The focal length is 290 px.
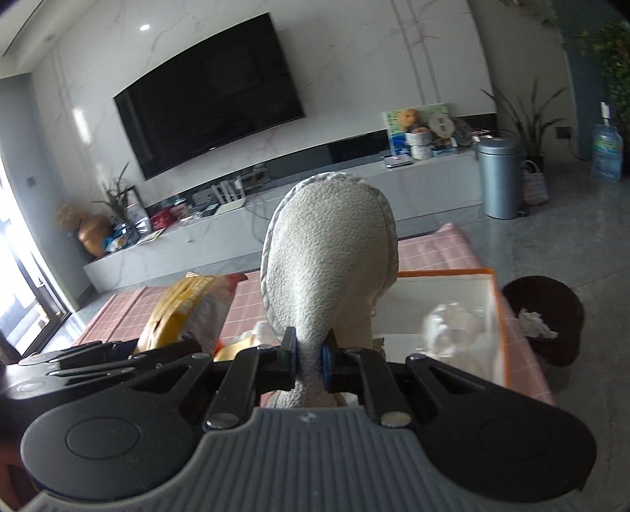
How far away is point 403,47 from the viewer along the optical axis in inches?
51.80

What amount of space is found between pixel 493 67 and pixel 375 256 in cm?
201.2

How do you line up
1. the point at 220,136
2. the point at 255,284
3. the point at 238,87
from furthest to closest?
the point at 220,136, the point at 238,87, the point at 255,284

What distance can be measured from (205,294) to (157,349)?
5.5 centimetres

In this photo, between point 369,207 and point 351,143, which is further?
point 351,143

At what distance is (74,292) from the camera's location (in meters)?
2.148

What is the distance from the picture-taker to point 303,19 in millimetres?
1284

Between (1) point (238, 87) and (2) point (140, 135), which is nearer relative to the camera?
(1) point (238, 87)

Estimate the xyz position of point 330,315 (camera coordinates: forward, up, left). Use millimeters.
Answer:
(117, -20, -8)

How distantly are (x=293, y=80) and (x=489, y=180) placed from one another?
4.073 ft

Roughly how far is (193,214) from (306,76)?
3.918 feet

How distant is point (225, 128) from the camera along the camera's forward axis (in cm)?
161.7

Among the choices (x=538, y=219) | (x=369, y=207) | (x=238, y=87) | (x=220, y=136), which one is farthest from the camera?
(x=220, y=136)

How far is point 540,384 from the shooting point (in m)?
0.264

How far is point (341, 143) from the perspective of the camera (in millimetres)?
1701

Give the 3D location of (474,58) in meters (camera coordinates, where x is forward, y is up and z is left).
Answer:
(1.262, 1.266, -1.006)

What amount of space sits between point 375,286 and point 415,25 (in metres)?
1.885

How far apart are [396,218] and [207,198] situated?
4.197 feet

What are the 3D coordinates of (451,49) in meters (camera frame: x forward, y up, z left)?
(1.267, 1.293, -0.846)

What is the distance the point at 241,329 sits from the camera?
56.3cm

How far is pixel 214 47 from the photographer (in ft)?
4.361

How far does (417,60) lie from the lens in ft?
4.425

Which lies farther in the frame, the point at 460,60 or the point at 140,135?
the point at 140,135
